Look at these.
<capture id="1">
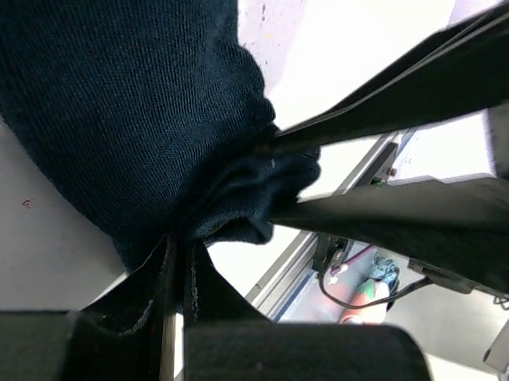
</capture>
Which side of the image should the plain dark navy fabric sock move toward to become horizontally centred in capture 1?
right
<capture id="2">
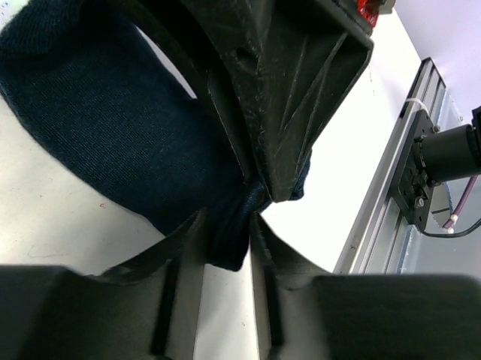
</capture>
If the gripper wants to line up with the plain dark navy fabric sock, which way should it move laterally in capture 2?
left
